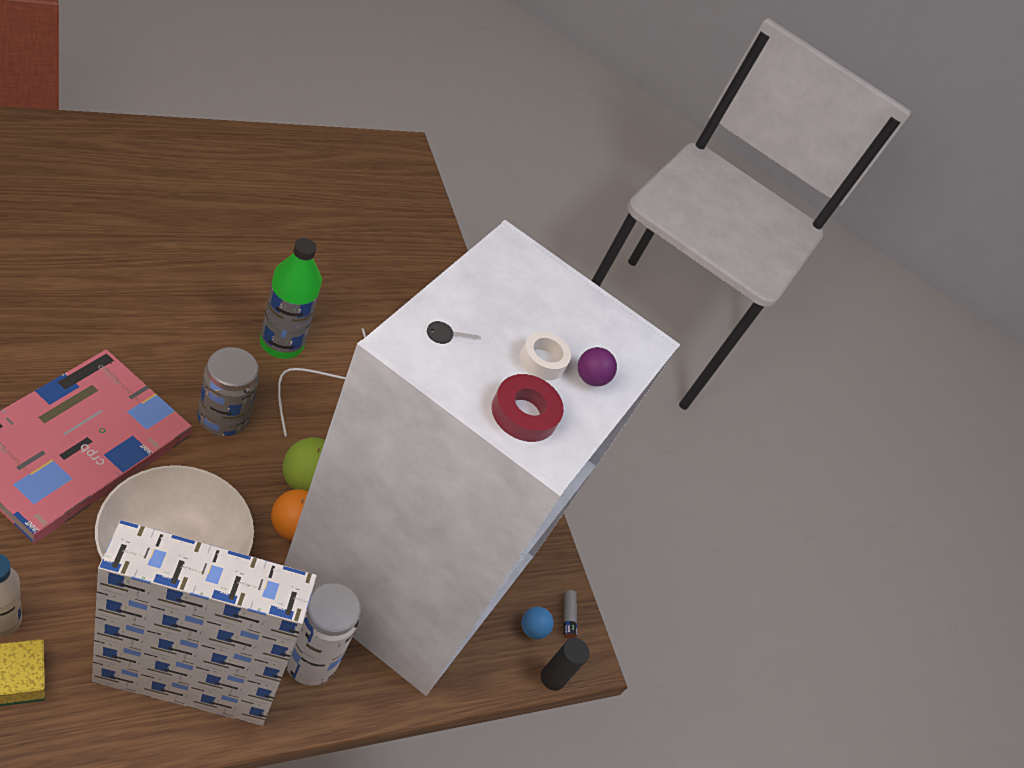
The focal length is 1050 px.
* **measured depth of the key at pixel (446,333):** 104 cm.
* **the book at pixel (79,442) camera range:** 135 cm.
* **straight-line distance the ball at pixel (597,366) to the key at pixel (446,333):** 15 cm.
